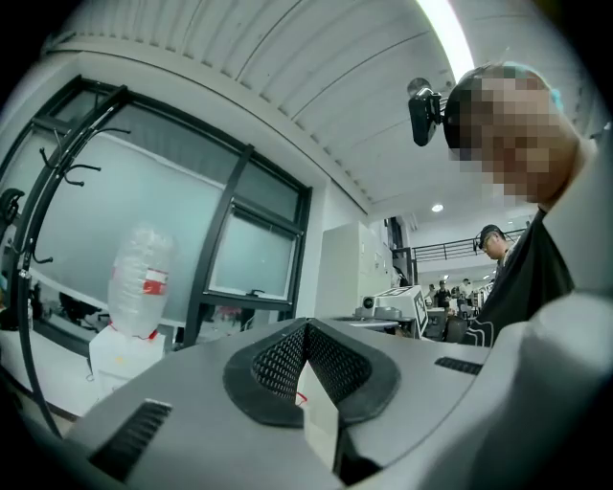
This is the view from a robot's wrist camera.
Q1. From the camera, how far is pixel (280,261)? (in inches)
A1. 59.8

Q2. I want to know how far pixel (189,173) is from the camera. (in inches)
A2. 38.3

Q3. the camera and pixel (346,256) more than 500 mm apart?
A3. yes

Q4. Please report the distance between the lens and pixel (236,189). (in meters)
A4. 1.333

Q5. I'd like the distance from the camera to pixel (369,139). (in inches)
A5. 54.8

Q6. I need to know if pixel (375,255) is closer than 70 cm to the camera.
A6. no

